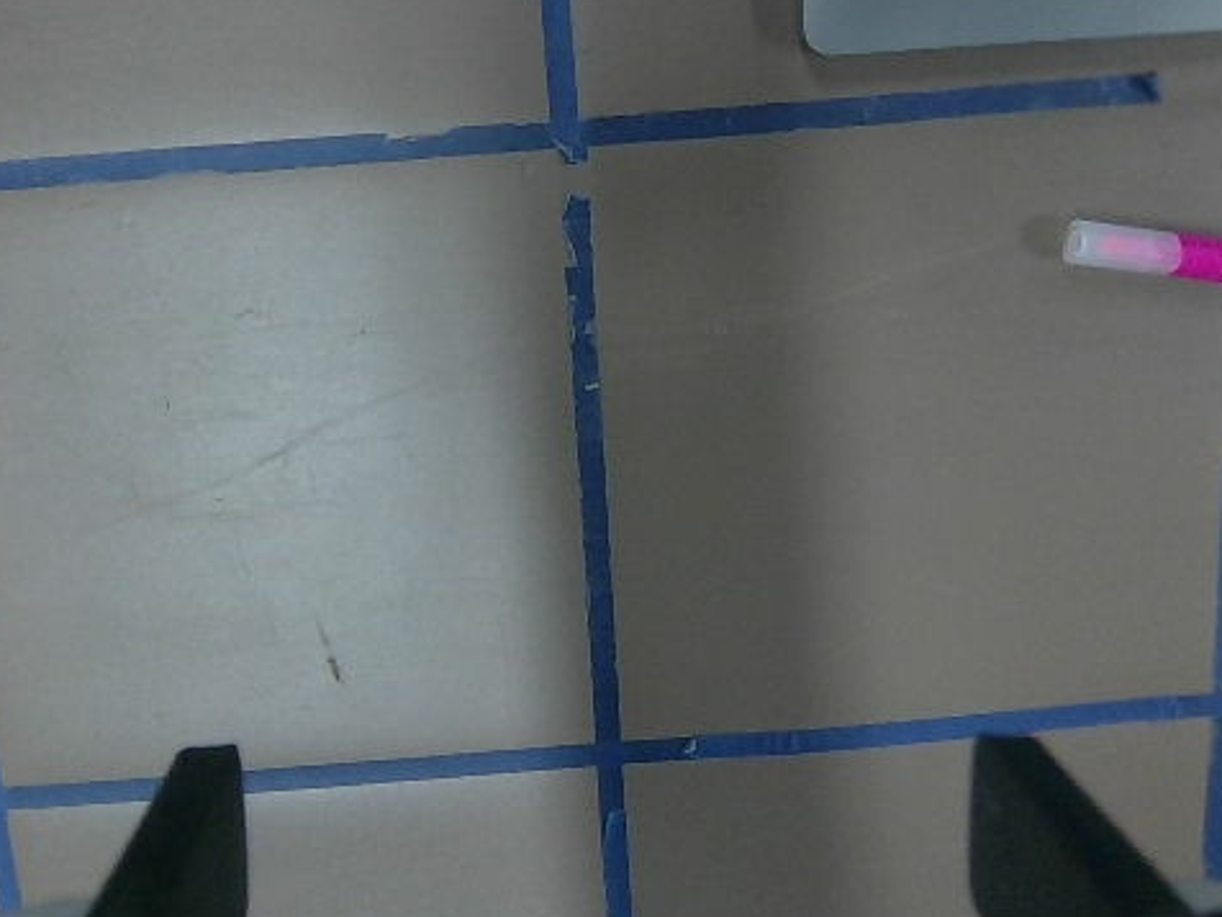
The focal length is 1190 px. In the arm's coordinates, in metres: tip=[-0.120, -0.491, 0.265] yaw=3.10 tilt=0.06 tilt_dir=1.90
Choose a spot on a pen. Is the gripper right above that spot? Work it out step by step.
Pen: pixel (1195, 255)
Going straight down, the gripper lands at: (530, 370)
Gap right in the picture ≈ 0.233 m
Gap up in the picture ≈ 0.038 m
Picture right, in the arm's axes = (cos(yaw), sin(yaw)) = (cos(3.10), sin(3.10)) = (-0.999, 0.042)
Picture up, in the arm's axes = (-sin(yaw), cos(yaw)) = (-0.042, -0.999)
Move = gap right × picture right + gap up × picture up = 0.233 × (-0.999, 0.042) + 0.038 × (-0.042, -0.999) = (-0.234, -0.028) m
Goal = tip + move = (-0.120, -0.491) + (-0.234, -0.028) = (-0.354, -0.519) m
Distance to move = √((-0.234)² + (-0.028)²) = 0.236 m
Lined up (within 0.02 m)? 0.236 ≥ 0.02, so no
